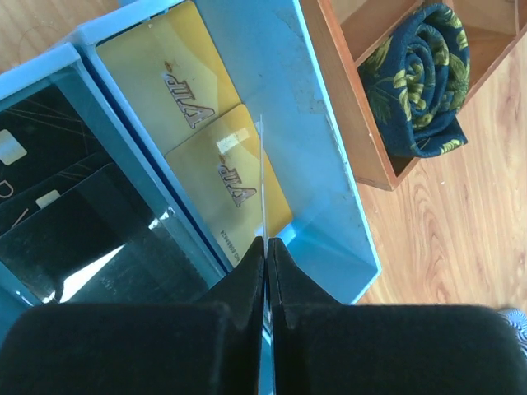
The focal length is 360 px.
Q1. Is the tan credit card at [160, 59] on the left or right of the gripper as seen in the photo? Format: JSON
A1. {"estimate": "left"}

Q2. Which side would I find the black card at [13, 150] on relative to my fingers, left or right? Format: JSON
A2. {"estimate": "left"}

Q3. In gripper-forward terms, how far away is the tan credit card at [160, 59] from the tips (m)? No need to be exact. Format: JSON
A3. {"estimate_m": 0.07}

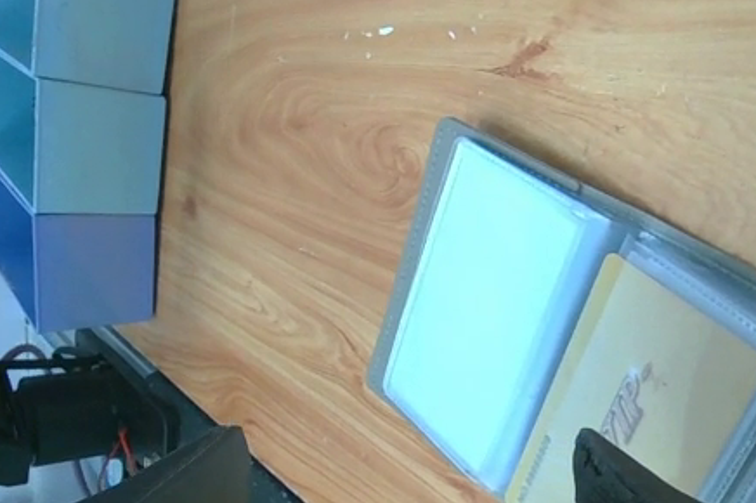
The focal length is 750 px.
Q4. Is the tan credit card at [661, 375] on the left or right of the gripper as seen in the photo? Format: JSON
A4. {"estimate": "right"}

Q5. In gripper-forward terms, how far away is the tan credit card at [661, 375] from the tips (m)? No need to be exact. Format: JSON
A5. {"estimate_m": 0.03}

